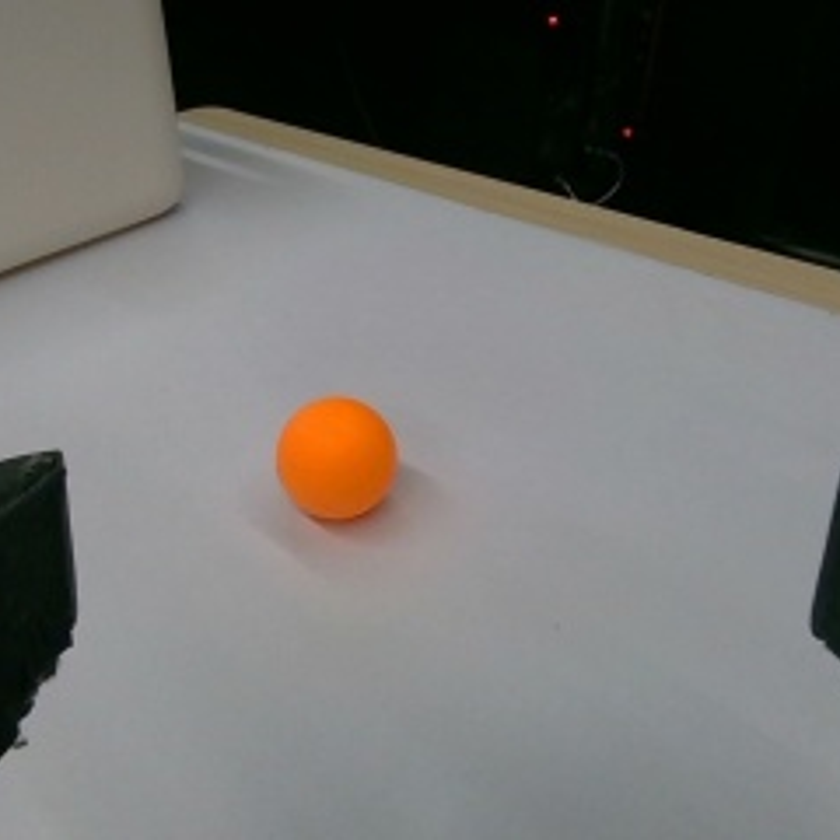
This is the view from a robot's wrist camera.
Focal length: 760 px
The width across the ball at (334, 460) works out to 39 mm.
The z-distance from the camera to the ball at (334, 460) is 235 mm.
